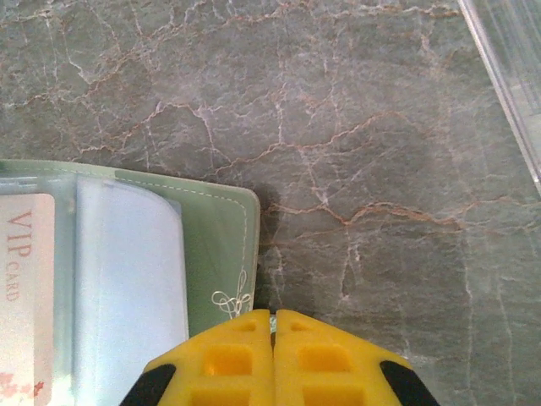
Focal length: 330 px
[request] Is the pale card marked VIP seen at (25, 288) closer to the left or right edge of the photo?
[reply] Left.
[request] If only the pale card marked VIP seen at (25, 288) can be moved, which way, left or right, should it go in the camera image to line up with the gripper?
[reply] Right.
